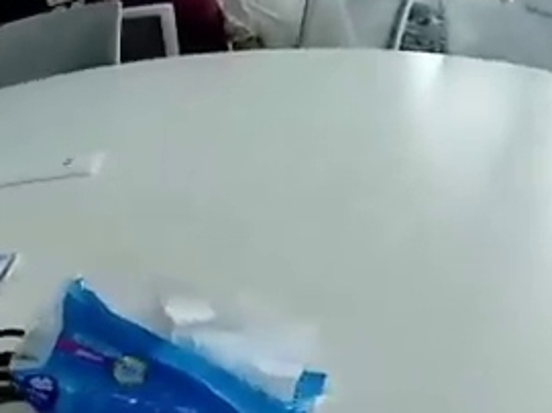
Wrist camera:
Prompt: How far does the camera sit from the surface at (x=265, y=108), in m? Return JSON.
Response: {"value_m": 0.632}

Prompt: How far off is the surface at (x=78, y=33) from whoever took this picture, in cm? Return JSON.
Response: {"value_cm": 105.3}

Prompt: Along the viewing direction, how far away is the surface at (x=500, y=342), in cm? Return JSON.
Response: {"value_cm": 25.6}

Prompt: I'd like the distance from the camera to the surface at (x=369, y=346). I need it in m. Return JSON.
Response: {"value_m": 0.255}

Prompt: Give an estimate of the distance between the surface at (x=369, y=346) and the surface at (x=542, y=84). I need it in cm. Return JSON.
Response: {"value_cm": 101.6}

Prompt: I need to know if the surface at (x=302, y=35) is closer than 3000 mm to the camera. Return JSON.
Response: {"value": true}

